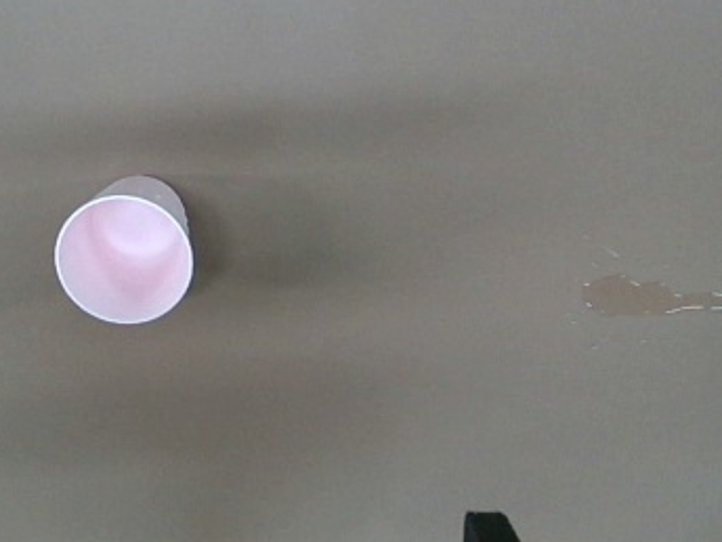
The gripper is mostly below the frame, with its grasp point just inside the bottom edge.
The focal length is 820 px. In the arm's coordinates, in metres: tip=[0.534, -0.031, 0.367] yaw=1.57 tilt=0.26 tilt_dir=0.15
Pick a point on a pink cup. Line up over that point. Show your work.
Pink cup: at (120, 253)
Where the gripper would land: (238, 122)
Error right in the picture ≈ -0.078 m
Error up in the picture ≈ -0.078 m
Picture right, in the arm's axes = (cos(yaw), sin(yaw)) = (cos(1.57), sin(1.57)) = (0.001, 1.000)
Picture up, in the arm's axes = (-sin(yaw), cos(yaw)) = (-1.000, 0.001)
Move = error right × picture right + error up × picture up = -0.078 × (0.001, 1.000) + (-0.078) × (-1.000, 0.001) = (0.078, -0.078) m
Goal = tip + move = (0.534, -0.031) + (0.078, -0.078) = (0.612, -0.109) m
Length of the move = √(0.078² + (-0.078)²) = 0.110 m
Lined up before the move (within 0.02 m)? 0.110 ≥ 0.02, so no
